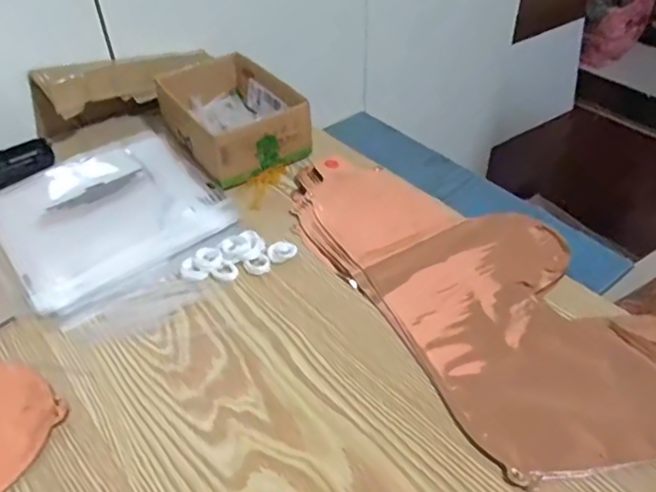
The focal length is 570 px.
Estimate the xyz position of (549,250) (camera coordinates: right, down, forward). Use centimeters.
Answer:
(21.4, 0.4, 56.2)

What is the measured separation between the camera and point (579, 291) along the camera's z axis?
52.8 cm

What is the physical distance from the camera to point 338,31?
1446mm

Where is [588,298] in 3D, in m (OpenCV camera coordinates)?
(0.232, 0.046, 0.521)

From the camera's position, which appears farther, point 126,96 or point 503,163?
point 503,163

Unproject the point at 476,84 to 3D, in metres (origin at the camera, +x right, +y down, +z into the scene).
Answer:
(0.359, -0.391, 1.384)

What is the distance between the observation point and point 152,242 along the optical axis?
1.926ft

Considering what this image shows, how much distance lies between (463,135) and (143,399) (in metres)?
1.22

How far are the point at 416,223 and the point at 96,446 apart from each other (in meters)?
0.35

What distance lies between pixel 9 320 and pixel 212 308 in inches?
7.20

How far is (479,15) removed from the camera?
4.241ft

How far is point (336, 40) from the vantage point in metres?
1.47

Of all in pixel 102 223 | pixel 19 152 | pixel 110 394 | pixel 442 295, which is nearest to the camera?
pixel 110 394

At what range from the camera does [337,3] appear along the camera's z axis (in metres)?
1.36

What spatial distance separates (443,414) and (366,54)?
45.61 inches

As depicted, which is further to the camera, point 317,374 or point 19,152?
point 19,152

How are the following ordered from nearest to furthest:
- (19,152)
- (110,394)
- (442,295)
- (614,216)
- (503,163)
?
(110,394), (442,295), (19,152), (614,216), (503,163)

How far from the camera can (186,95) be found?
747mm

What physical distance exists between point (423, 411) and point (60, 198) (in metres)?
0.46

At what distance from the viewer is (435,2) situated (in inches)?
49.64

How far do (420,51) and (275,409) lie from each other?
112.8 cm

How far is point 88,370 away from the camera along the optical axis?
1.564ft

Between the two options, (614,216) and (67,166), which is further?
(614,216)
